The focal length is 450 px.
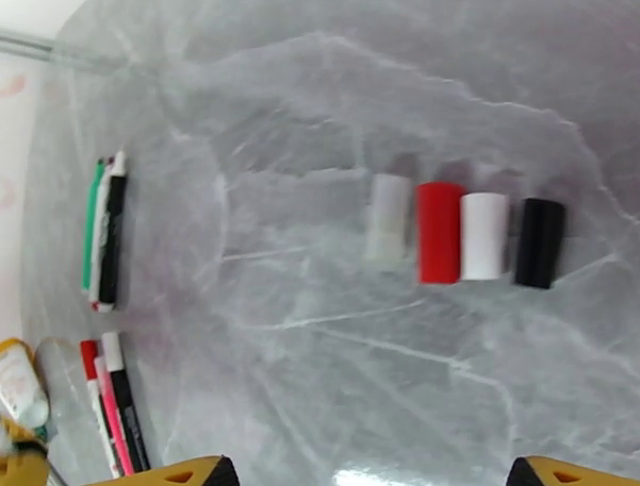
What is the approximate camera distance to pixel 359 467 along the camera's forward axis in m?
0.20

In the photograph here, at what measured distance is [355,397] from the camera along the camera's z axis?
199 millimetres

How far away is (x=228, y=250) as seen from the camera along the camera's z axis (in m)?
0.26

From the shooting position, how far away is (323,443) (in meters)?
0.21

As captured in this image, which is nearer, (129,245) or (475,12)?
(475,12)

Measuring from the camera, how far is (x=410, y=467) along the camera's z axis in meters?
0.18

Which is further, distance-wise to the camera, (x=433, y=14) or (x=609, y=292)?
(x=433, y=14)

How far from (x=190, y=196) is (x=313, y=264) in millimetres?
114

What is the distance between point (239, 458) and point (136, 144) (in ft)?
0.82

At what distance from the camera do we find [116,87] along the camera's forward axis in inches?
15.12

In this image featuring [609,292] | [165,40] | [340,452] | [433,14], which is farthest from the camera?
[165,40]

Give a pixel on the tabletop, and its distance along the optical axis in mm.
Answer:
(571, 60), 145 mm

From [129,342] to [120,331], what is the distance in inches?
0.70

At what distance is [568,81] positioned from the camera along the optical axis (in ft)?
0.48

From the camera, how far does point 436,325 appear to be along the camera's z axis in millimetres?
177

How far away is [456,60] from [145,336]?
0.916 ft

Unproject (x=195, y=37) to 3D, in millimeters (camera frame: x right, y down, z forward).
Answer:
(-97, -153, 302)

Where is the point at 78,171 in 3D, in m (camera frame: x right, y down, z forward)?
(-0.265, -0.078, 0.430)
